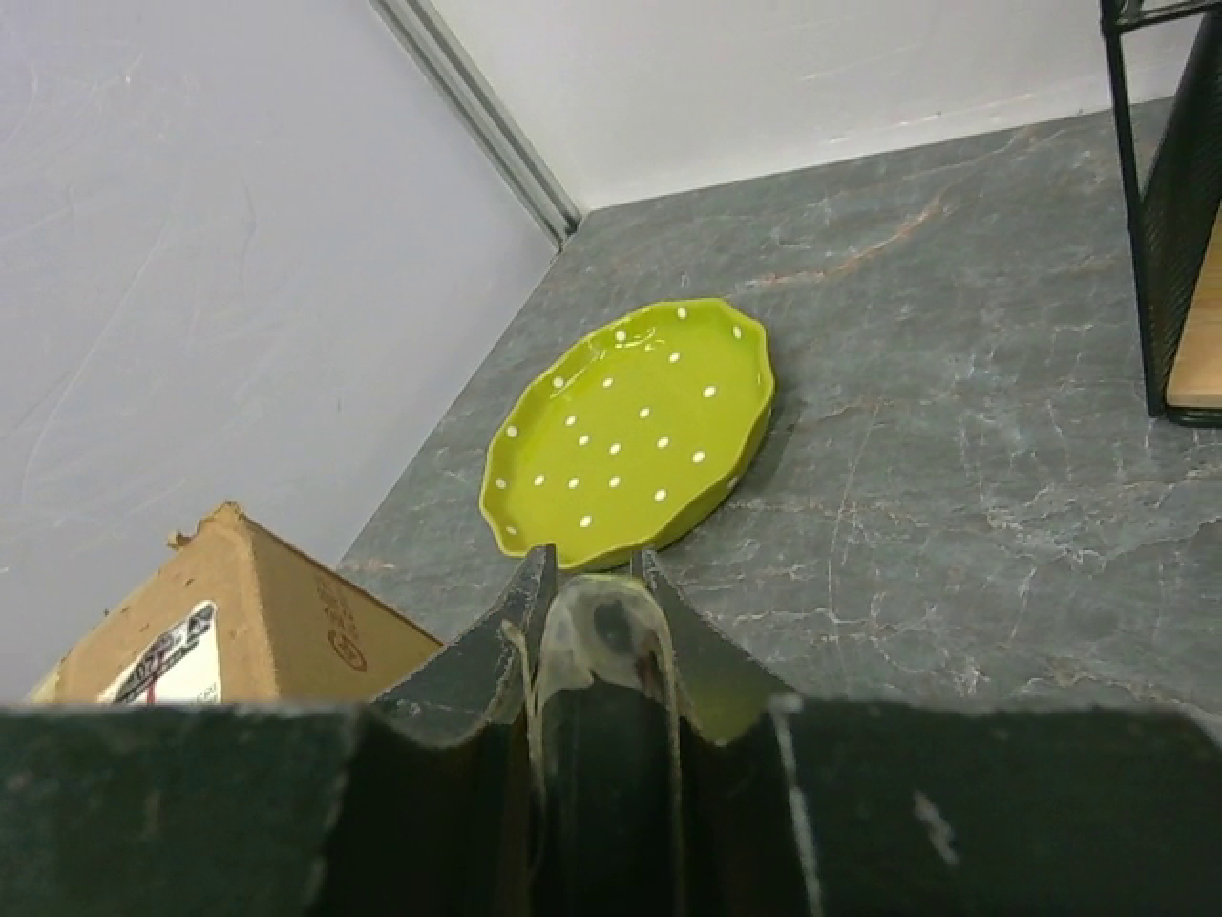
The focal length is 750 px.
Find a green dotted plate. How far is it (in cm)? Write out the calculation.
Location: (625, 444)
Endpoints: (501, 546), (762, 329)
Size in pixels = sqrt((762 - 501)**2 + (546 - 329)**2) = 339 px
Actual size ~ 19.1 cm
Depth = focal length * actual size / size in pixels = 750 * 19.1 / 339 = 42.3 cm
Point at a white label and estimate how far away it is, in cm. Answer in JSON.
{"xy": [176, 669], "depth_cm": 19.5}
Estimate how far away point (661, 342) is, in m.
0.482
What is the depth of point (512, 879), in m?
0.065
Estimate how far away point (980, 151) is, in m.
0.441
